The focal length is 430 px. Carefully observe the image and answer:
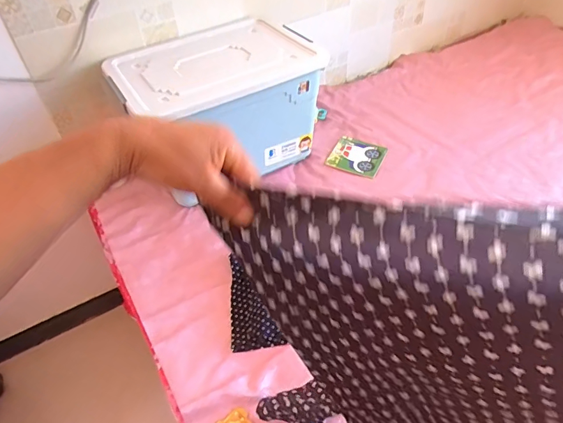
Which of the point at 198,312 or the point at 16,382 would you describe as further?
the point at 16,382

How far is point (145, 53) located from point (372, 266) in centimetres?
103.5

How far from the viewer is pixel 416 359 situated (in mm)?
368

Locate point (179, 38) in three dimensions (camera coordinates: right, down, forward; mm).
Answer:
(-288, -489, 1216)

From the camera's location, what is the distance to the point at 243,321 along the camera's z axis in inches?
34.96

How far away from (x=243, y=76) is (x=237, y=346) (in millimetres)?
638

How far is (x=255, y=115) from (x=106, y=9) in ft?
1.518

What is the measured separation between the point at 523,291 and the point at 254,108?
861 millimetres

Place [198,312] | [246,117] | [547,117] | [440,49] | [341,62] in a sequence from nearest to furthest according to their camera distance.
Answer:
[198,312] → [246,117] → [547,117] → [341,62] → [440,49]

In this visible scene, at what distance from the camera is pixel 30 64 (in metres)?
1.057

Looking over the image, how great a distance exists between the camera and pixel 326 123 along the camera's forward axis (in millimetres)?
1401

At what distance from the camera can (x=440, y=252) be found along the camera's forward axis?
270mm

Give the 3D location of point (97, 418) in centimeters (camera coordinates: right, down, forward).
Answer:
(-58.7, 66.0, 137.4)

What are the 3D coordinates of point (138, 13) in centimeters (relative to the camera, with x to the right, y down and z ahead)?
(-37.2, -51.7, 112.2)

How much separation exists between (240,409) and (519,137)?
1105mm

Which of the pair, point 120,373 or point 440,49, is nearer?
point 120,373

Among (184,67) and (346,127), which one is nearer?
(184,67)

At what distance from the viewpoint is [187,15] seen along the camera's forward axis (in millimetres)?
1195

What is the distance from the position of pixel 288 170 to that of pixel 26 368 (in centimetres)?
114.2

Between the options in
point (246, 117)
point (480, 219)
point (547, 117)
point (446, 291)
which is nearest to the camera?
point (480, 219)

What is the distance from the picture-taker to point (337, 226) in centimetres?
30.9

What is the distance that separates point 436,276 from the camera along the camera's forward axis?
0.920ft

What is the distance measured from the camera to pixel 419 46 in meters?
1.702
